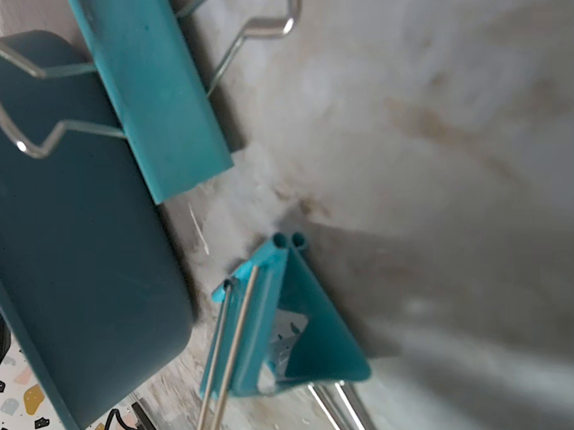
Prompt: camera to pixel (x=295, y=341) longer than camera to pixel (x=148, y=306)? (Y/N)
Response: N

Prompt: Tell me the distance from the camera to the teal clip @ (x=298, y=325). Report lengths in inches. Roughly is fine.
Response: 4 in

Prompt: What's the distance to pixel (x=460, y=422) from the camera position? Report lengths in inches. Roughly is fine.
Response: 3 in

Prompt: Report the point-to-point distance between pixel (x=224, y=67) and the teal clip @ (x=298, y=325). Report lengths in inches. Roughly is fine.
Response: 2 in

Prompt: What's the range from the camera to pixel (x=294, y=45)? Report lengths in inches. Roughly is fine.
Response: 3 in

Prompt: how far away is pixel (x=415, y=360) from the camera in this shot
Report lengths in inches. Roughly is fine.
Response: 3 in

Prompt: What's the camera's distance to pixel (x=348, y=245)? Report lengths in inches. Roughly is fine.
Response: 3 in

